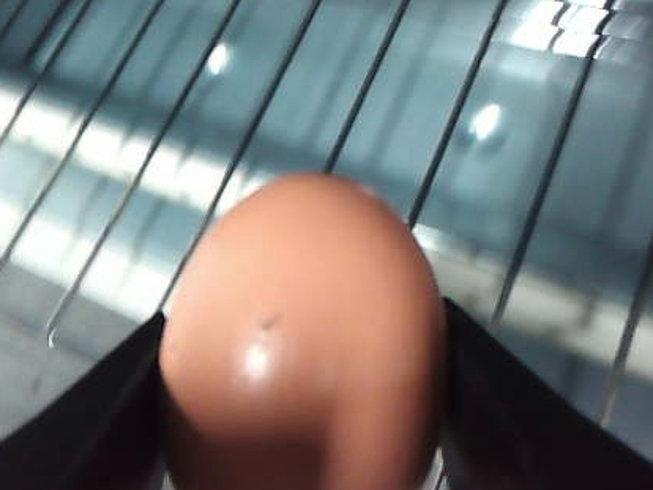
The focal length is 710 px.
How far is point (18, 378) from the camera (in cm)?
24.5
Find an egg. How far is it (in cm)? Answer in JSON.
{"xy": [303, 341], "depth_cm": 9.1}
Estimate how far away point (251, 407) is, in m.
0.089
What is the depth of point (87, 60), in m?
0.274
